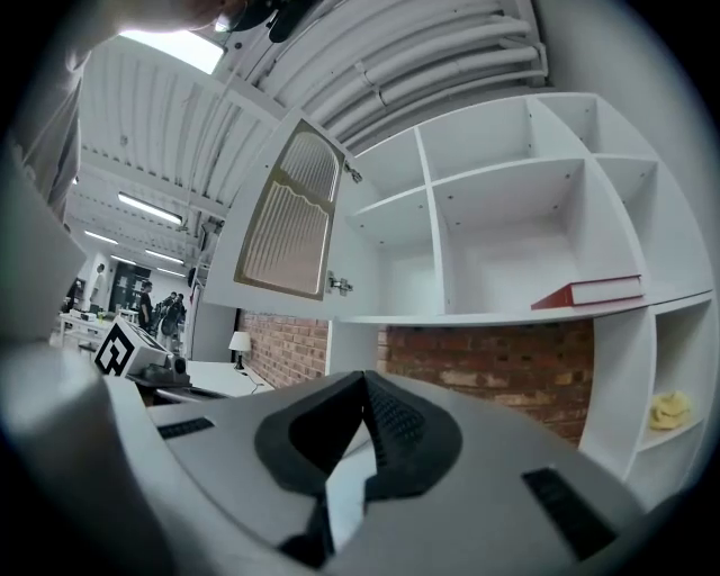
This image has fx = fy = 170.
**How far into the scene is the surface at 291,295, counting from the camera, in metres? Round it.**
Maybe 0.36 metres.

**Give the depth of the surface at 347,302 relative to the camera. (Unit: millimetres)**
I'd estimate 501 millimetres.

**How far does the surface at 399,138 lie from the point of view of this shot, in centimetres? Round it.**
The depth is 50 centimetres.

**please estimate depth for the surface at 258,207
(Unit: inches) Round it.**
The surface at 258,207 sits about 12 inches away.

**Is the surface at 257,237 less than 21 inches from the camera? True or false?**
true

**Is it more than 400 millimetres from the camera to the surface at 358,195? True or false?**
true

